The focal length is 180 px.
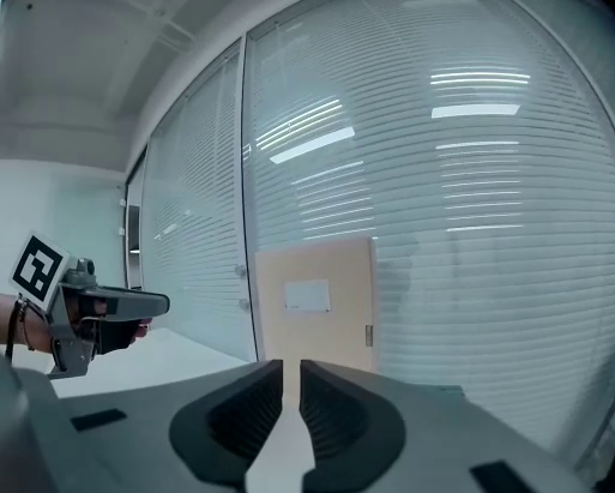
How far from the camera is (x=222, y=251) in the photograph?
56.0cm

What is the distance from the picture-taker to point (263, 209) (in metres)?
0.489

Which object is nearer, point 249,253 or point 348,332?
point 348,332

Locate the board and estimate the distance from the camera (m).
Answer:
(319,300), 0.305 m

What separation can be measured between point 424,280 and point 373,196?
7.57 inches

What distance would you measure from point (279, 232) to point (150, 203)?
111.8 cm

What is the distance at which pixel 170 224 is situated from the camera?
772 millimetres

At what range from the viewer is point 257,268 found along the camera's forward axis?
1.250 feet

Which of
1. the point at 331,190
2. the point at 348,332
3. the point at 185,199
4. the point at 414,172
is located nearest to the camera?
the point at 348,332

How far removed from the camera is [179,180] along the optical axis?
765 mm

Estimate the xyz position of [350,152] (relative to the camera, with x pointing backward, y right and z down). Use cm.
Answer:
(-38.9, 9.9, -21.1)

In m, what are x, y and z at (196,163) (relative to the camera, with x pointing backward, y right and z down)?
(-0.695, -0.487, -0.383)

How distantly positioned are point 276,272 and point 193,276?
0.496 m

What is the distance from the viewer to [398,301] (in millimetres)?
329

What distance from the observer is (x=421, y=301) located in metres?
0.309

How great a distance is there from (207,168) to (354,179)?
583 millimetres

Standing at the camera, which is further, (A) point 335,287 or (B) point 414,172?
(B) point 414,172

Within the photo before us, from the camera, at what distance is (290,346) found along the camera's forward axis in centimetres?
32.8
